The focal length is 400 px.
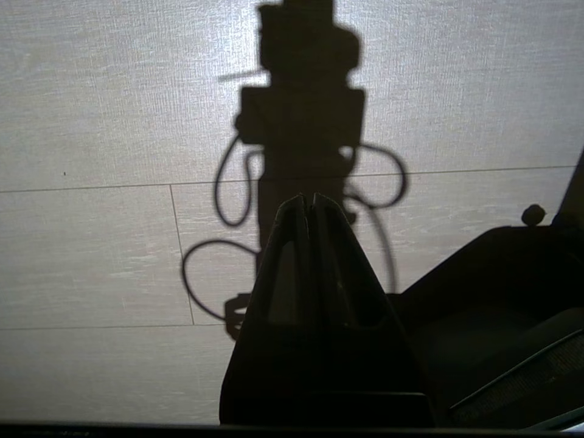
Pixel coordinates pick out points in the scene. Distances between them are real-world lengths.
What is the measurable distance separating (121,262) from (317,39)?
0.338 metres

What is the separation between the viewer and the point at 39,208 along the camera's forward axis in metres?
0.444

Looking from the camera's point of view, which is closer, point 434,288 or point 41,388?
point 434,288

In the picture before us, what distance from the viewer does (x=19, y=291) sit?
48.9 centimetres

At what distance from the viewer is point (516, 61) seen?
1.307ft

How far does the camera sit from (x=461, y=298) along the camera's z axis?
19.86 inches

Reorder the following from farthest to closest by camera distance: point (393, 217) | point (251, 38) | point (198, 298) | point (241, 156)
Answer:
1. point (198, 298)
2. point (393, 217)
3. point (241, 156)
4. point (251, 38)

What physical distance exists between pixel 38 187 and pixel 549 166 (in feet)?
1.868

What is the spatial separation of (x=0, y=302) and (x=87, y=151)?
25.7 centimetres

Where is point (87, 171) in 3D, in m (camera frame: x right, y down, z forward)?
(-0.228, -0.053, 0.428)

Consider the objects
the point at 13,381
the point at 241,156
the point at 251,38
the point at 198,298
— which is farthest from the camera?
the point at 13,381

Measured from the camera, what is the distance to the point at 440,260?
0.484 m

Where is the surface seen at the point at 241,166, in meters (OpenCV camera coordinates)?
(-0.056, -0.057, 0.431)

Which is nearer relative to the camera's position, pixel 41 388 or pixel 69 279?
pixel 69 279

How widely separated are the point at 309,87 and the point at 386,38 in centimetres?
8.6

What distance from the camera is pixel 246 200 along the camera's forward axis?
44.6cm

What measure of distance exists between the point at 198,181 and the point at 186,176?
0.014m

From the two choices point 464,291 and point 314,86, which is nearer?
point 314,86

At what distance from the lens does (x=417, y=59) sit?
1.294ft

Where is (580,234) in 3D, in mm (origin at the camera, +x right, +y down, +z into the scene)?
(326, 18, 460)

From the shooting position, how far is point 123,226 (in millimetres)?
454

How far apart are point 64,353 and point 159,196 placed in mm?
284

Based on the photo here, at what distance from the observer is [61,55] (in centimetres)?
38.1
